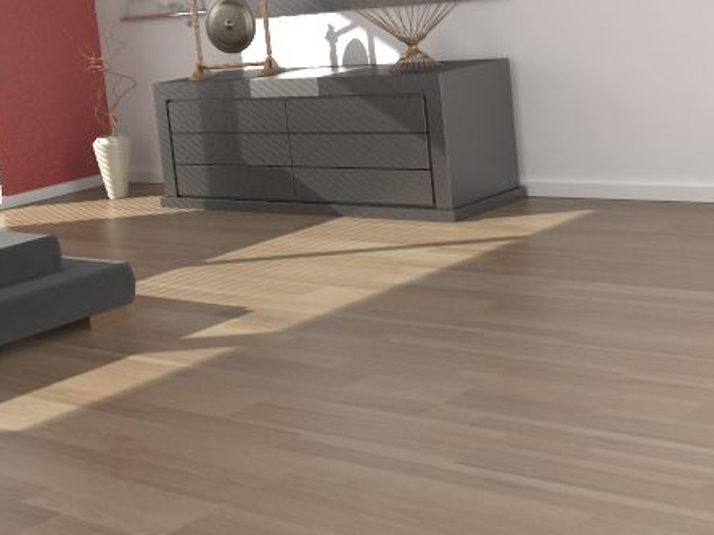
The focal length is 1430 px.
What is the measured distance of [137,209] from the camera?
22.7 feet

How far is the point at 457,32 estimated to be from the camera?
628 cm

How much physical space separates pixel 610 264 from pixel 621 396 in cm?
140

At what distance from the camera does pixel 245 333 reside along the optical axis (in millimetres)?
4388

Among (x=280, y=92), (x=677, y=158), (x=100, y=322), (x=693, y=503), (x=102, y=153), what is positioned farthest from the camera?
(x=102, y=153)

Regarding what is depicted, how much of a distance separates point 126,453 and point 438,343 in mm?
1069

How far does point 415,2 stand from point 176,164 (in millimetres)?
1408

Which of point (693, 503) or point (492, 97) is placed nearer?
point (693, 503)

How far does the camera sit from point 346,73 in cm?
618

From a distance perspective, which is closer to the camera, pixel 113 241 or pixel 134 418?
pixel 134 418

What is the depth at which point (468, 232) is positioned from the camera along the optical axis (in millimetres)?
5591

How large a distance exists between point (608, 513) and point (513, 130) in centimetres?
348

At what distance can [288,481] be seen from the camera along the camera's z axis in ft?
10.3

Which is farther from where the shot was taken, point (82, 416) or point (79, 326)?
point (79, 326)

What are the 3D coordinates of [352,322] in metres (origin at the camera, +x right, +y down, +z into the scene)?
(-0.01, 0.17, 4.40)

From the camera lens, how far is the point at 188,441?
3.44 metres

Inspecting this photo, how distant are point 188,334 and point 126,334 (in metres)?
0.22

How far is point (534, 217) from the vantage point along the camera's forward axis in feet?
18.9

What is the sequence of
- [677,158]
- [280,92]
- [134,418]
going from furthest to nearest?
1. [280,92]
2. [677,158]
3. [134,418]

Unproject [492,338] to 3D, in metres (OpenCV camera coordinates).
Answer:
(0.38, 0.20, 4.09)

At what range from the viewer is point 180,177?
22.3ft

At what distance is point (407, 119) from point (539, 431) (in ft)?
8.99

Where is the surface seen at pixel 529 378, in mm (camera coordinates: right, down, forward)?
(434, 278, 3691)
